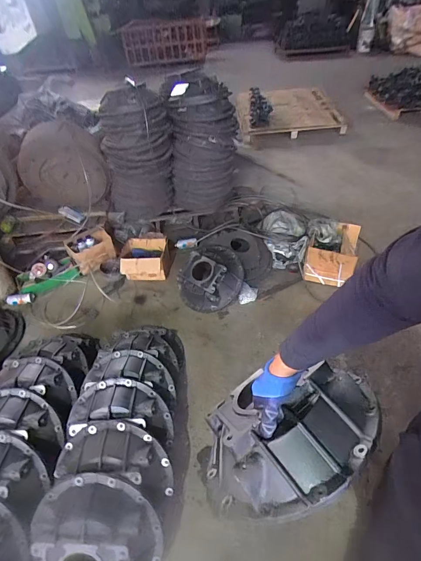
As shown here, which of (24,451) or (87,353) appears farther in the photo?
(87,353)

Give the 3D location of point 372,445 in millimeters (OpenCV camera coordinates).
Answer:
(279, 284, 570)

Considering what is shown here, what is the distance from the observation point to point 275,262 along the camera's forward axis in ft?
6.862

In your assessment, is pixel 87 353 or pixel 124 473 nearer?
pixel 124 473

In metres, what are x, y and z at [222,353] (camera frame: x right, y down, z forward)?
(0.057, 0.359, 1.630)

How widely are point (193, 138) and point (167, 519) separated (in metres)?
1.894

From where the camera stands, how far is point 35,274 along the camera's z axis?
6.300ft

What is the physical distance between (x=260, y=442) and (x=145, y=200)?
1.929 meters

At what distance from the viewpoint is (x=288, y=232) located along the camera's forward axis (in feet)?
7.229

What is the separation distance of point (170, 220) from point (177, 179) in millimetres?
294

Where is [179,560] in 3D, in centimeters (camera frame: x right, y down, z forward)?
(-9.7, 88.6, 104.6)

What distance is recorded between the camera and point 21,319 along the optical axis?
1.782 m

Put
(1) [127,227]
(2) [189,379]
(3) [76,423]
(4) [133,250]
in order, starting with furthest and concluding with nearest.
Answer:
(1) [127,227] → (4) [133,250] → (2) [189,379] → (3) [76,423]

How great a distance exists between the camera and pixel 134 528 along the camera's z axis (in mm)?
911

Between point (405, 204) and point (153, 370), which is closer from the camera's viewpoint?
point (153, 370)

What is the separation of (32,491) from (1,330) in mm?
878

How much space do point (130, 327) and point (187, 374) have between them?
1.717ft

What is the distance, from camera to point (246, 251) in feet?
6.524

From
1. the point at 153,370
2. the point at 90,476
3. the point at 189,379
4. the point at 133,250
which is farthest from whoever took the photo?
the point at 133,250

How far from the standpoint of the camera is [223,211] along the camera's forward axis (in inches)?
95.92

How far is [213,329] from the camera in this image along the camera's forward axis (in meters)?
1.700

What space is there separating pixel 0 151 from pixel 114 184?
25.17 inches

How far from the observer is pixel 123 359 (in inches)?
52.26
